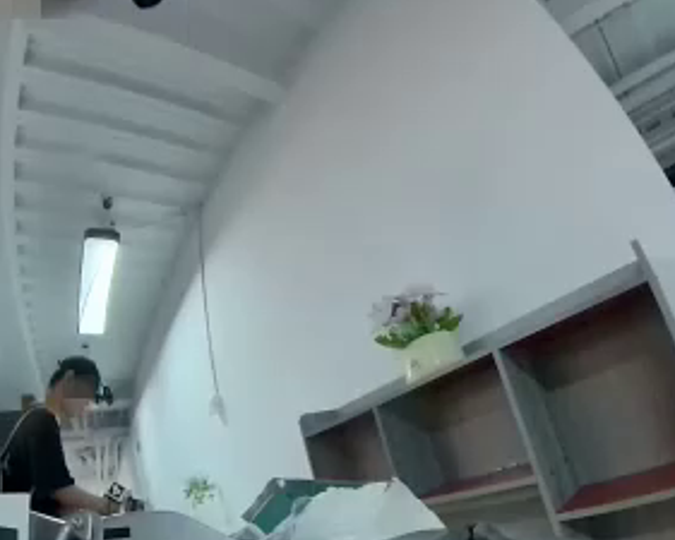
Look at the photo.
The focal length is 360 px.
Input: Tell me how far into the scene the spot at pixel (224, 426) sits, measured from the camera.
A. 11.1 feet B. 5.8 feet
Output: B
Input: What's the depth to the spot at pixel (632, 471)?
A. 3.2 feet B. 2.0 feet C. 1.3 feet
Output: C
Input: Please determine how far apart the spot at pixel (455, 450) and the spot at pixel (671, 111) are.
A. 14.8 feet B. 10.2 feet
Output: B
Input: What's the range from the camera to the spot at pixel (147, 303)?
A. 16.9 feet B. 11.0 feet C. 25.9 feet D. 7.2 feet
Output: B
Input: What's the depth of the spot at pixel (397, 416) in this frame?
A. 2.4 feet B. 16.2 feet C. 8.6 feet D. 4.5 feet
Output: A
